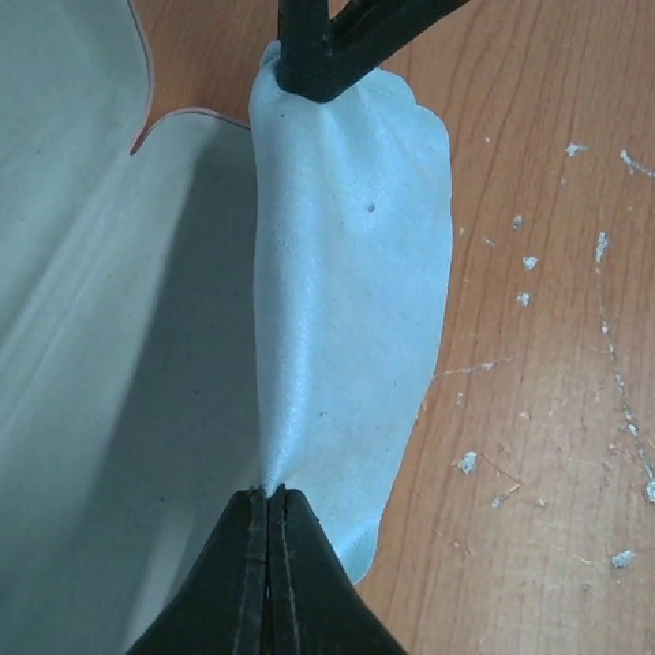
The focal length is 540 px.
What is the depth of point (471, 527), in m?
0.139
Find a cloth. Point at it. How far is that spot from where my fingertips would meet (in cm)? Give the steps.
Where the fingertips would meet: at (266, 524), depth ~ 9.5 cm
Cloth: at (352, 249), depth ~ 13.2 cm
Forward = object depth - fingertip depth = 13.2 - 9.5 = 3.7 cm
Right of the fingertips ~ 2.2 cm
Down from the fingertips ~ -5.5 cm
Total distance = sqrt(forward**2 + right**2 + down**2) = sqrt(3.7**2 + 2.2**2 + (-5.5)**2) = 7.0 cm
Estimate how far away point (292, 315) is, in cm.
10.8
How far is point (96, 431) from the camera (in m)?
0.141
